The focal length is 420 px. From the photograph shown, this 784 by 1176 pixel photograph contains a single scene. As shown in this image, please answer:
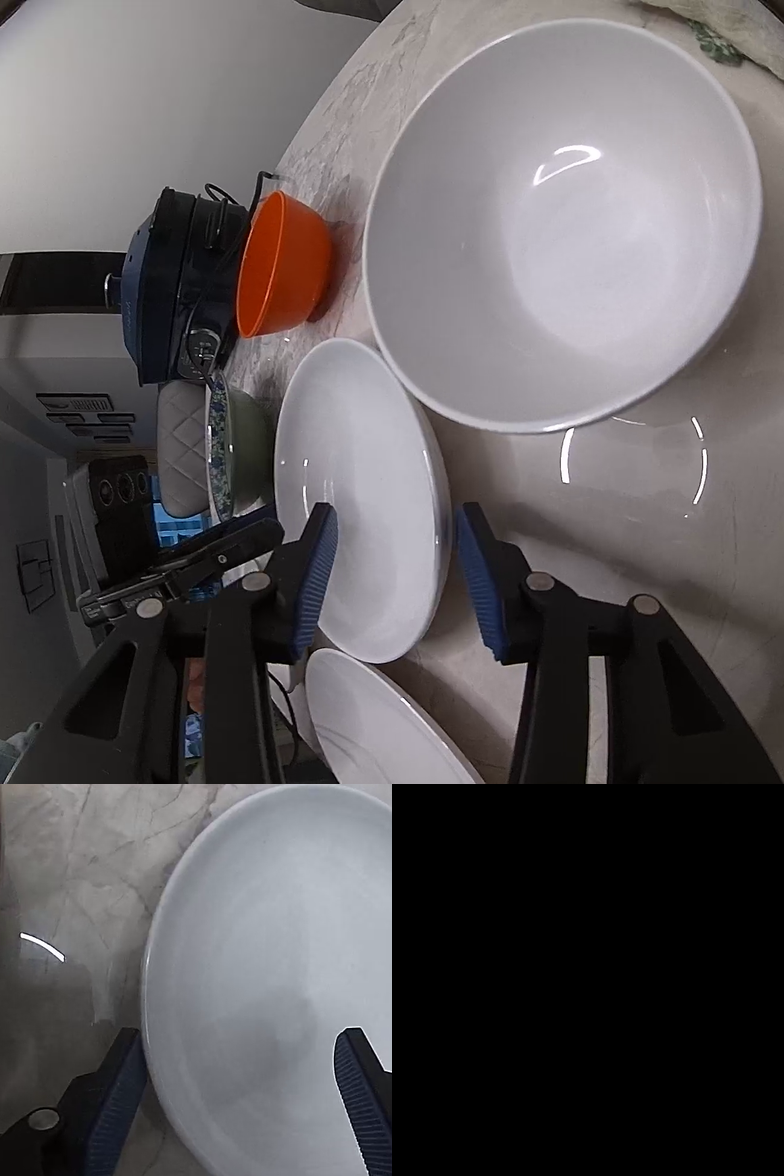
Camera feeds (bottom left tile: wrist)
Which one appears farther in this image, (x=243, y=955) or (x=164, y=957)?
(x=243, y=955)

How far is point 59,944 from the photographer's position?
13.4 cm

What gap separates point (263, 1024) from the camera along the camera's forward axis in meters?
0.155

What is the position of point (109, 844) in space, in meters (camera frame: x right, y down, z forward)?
(-0.031, -0.047, 0.141)

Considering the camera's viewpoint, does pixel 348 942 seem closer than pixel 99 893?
No

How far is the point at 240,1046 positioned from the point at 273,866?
69 mm

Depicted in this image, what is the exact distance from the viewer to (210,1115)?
140mm

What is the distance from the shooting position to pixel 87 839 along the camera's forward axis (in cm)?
13.8

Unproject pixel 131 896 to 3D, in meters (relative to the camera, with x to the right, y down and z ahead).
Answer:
(-0.023, -0.029, 0.144)

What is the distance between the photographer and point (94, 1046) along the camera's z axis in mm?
138

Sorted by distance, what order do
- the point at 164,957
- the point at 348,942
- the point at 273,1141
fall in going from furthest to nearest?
the point at 348,942 → the point at 273,1141 → the point at 164,957

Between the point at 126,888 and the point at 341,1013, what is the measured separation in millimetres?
101

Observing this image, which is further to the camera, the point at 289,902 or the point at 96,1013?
the point at 289,902

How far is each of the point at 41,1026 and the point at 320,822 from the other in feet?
0.423

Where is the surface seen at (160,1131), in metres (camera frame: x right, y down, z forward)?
(-0.014, 0.055, 0.144)

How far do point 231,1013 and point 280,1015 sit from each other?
0.021 m

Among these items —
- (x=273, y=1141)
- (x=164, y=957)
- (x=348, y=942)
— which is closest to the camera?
(x=164, y=957)

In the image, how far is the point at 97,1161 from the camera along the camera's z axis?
7.9 centimetres

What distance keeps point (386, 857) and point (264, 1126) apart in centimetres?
12.6

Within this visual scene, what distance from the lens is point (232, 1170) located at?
13.5cm

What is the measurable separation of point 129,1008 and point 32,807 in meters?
0.078

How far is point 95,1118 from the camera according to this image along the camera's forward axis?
83 millimetres

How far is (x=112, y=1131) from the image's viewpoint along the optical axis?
90 millimetres
